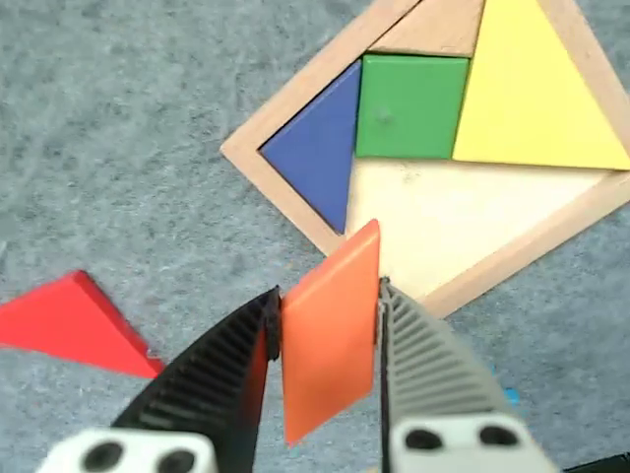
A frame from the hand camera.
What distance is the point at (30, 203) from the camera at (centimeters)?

Depth: 18.4 centimeters.

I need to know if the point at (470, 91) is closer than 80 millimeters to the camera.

No

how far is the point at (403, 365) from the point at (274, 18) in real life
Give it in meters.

roughly 0.121 meters

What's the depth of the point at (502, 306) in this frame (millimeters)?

Its depth is about 205 millimeters.

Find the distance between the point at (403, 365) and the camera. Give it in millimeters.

Roughly 94 millimeters.

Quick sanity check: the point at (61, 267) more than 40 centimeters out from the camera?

No

